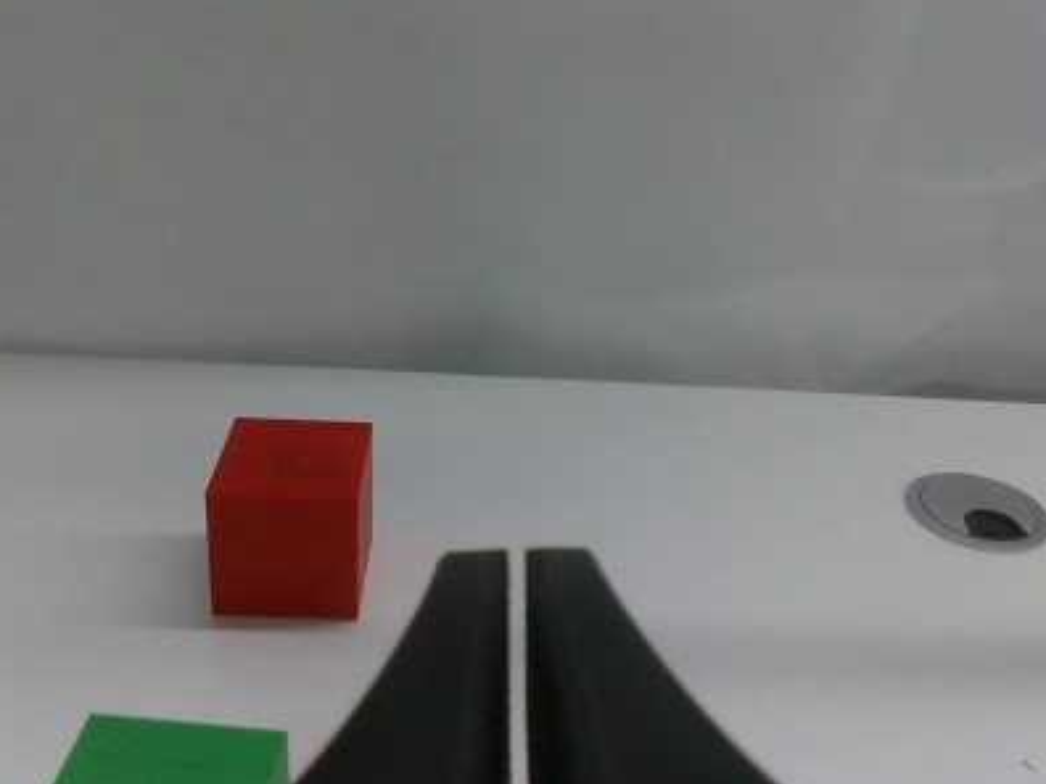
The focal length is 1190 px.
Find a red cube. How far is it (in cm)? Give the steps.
Position in the image: (294, 473)
Edges: (285, 616), (292, 421)
Apparent size = √((292 - 285)² + (616 - 421)²) = 195 px
True size ≈ 6.7 cm
Distance = focal length · true size / apparent size = 1190 · 6.7 / 195 = 40.9 cm
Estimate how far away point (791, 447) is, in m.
0.548
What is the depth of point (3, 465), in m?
0.497
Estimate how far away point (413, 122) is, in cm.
54.8
